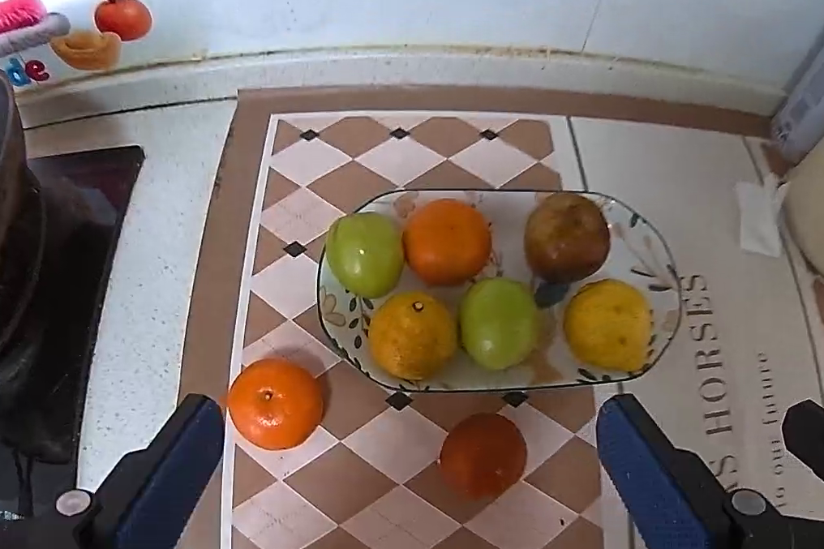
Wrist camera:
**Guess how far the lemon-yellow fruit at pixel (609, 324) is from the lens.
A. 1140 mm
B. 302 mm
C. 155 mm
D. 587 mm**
B

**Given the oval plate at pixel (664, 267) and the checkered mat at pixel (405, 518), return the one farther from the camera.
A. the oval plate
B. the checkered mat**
A

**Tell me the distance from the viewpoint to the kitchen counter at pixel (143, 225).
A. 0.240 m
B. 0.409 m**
B

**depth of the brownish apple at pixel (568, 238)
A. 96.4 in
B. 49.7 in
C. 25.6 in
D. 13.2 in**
D

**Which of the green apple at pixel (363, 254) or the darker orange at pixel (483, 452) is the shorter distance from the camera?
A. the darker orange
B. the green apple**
A

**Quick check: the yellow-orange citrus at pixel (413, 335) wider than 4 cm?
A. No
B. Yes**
B

